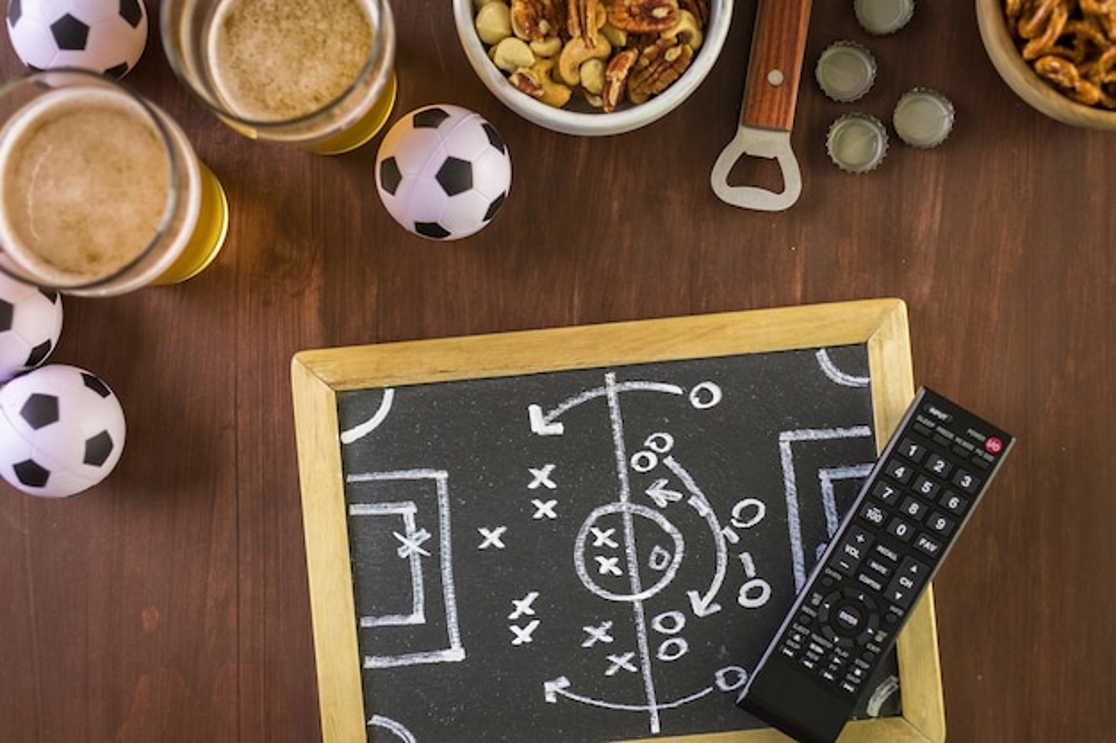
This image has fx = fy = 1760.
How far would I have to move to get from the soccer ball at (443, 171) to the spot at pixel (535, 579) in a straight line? 0.213 m
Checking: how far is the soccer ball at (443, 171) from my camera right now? 0.830 m
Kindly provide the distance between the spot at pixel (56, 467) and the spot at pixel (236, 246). 0.143 m
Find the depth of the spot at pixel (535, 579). 0.892 m
